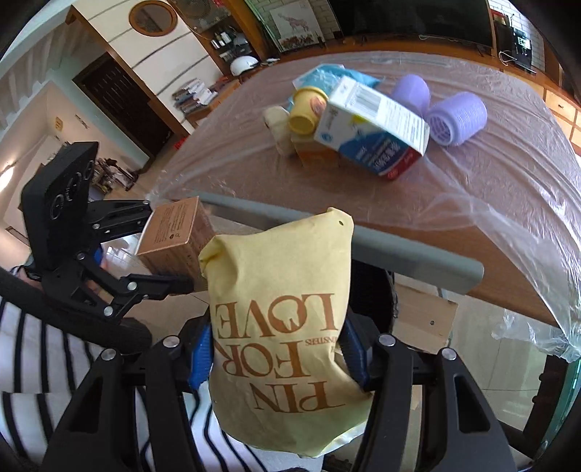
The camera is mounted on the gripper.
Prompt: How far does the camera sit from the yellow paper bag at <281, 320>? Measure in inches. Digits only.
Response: 3.3

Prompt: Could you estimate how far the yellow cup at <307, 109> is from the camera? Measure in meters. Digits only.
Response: 0.154

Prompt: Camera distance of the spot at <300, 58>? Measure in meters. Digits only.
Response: 1.287

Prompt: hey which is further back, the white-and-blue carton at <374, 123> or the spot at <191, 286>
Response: spot at <191, 286>

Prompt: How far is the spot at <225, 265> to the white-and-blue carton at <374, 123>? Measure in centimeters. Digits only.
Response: 12.3

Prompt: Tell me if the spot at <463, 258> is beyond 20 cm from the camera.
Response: no

